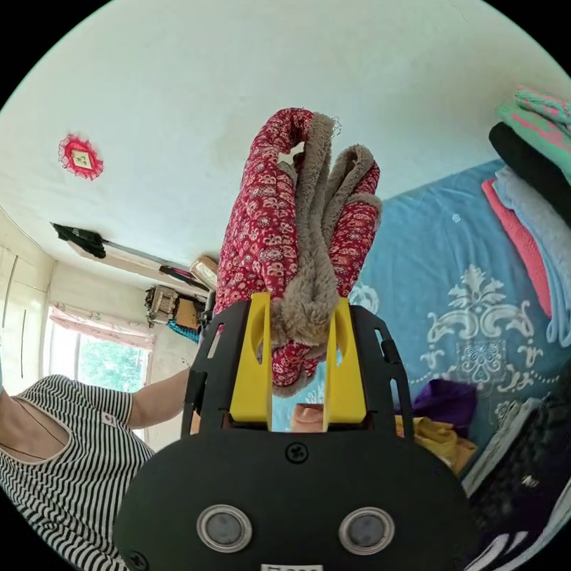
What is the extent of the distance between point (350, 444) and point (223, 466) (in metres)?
0.035

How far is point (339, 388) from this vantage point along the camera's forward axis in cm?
6.5

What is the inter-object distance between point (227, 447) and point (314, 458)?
2.4 centimetres

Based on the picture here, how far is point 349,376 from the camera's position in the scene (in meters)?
0.069

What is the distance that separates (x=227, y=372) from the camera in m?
0.071

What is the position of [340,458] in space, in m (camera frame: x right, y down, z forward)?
(0.015, 0.046, 0.039)

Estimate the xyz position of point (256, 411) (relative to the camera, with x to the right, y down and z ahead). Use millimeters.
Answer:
(-10, 42, 58)

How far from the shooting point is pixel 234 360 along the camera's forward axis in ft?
0.246

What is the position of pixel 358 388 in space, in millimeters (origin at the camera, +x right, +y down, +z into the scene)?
(27, 38, 64)

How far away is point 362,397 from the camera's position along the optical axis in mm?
61

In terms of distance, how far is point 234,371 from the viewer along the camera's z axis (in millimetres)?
71

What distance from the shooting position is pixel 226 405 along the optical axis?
6.0 centimetres

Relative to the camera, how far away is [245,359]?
76mm

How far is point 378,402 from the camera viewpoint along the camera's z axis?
0.191 feet

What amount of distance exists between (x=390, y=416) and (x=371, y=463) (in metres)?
0.022

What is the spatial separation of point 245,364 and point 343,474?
0.053m
